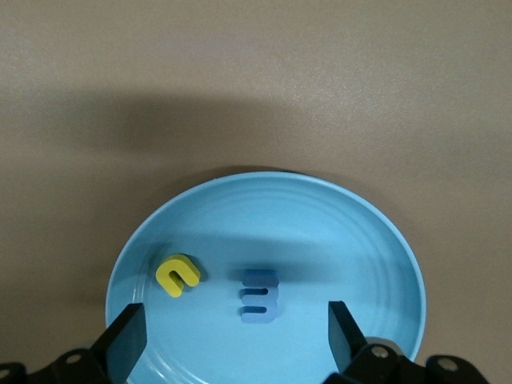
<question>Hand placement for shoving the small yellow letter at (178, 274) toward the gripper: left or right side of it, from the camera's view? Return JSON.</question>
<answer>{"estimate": "left"}</answer>
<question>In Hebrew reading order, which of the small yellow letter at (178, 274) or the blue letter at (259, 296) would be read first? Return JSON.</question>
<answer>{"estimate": "the blue letter"}</answer>
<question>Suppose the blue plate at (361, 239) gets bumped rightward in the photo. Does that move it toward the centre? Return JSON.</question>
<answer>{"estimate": "no"}</answer>
